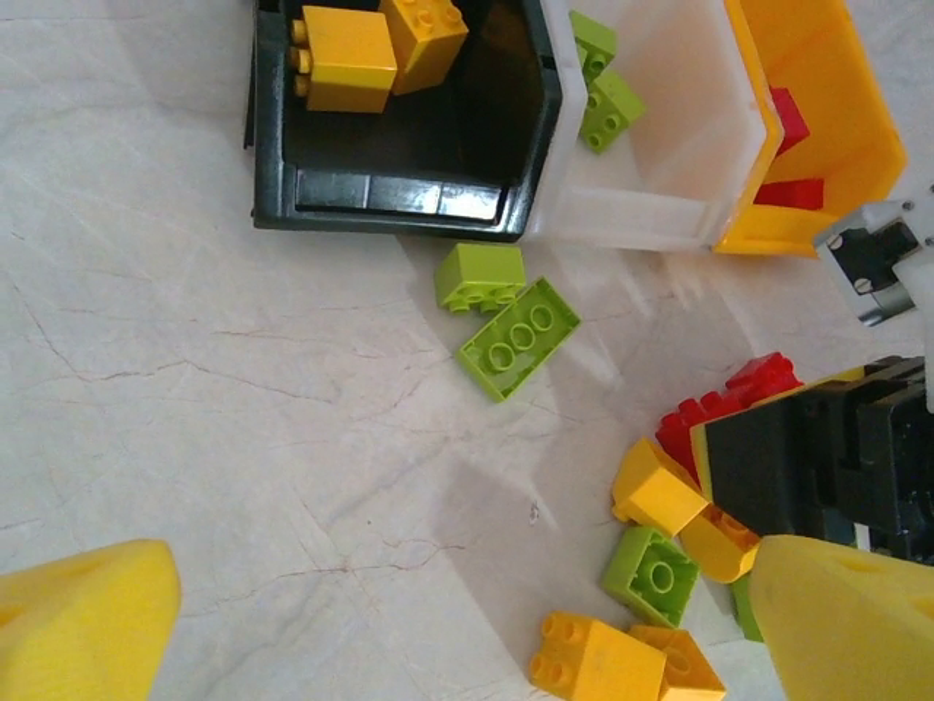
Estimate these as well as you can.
1. A curtain drawn sideways across the camera's view hides the red lego seen at <793, 193> sooner than the yellow brick seen at <426, 28>. Was it drawn from the right or left?
right
2. Suppose a sheet of paper hides the photo's right half. Would most of the red lego seen at <793, 193> be hidden?
yes
3. If your eyes travel down the frame, which of the red lego seen at <793, 193> or the green brick seen at <527, 332> is the final one they meet?
the green brick
